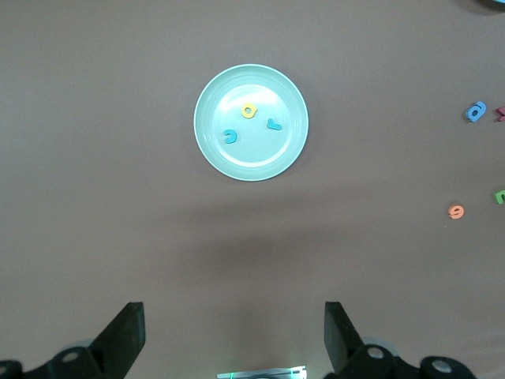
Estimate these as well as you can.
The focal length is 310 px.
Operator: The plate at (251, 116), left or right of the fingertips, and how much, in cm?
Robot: 0.3cm right.
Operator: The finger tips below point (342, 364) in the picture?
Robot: No.
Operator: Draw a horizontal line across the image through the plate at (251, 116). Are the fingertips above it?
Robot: No.
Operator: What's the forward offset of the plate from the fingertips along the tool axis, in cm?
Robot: 39.2cm.
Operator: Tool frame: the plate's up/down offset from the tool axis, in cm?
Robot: 16.4cm up.
